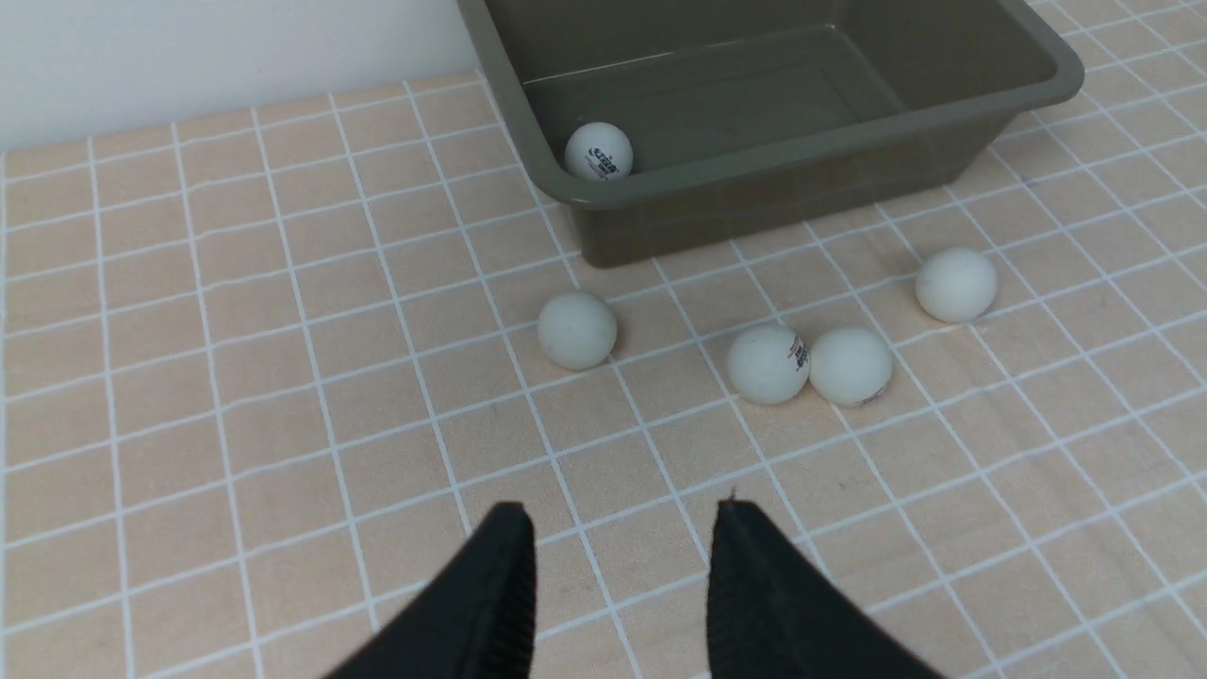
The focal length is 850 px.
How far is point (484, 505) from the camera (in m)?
0.39
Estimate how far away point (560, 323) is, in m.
0.41
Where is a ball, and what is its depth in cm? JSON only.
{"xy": [768, 352], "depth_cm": 40.4}
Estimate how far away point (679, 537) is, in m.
0.39
